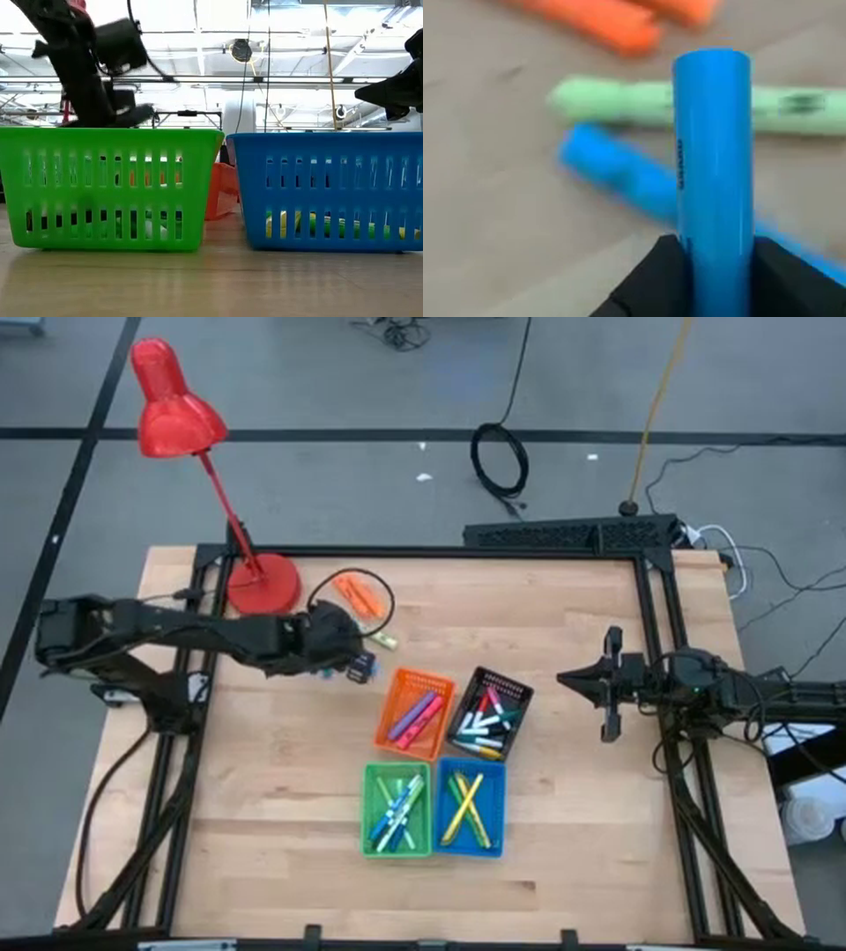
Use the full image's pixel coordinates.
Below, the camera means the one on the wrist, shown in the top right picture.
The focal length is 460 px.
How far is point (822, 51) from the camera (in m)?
0.203
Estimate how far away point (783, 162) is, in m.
0.190
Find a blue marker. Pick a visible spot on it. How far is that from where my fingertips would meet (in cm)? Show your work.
Where the fingertips would meet: at (711, 255), depth ≈ 11.0 cm
Blue marker: at (710, 170), depth ≈ 9.8 cm
Forward = object depth - fingertip depth = 9.8 - 11.0 = -1.2 cm
Right of the fingertips ≈ -0.1 cm
Down from the fingertips ≈ -2.0 cm
Straight-line distance = √(forward² + right² + down²) = √((-1.2)² + (-0.1)² + (-2.0)²) = 2.3 cm
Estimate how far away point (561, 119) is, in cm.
19.0
